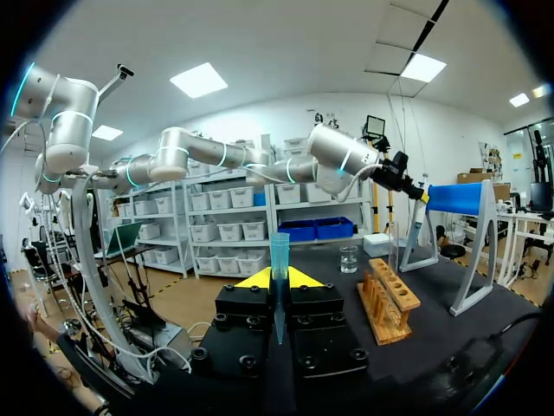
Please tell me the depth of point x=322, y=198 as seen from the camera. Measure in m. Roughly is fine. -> It's roughly 1.95 m from the lens.
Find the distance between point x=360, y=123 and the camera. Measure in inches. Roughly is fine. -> Roughly 94 in from the viewpoint.
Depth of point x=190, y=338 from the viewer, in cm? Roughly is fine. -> I'd say 102 cm.
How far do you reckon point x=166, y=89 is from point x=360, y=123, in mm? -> I'd say 2882 mm.
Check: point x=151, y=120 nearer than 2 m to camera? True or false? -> False
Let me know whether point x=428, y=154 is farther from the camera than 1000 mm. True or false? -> True
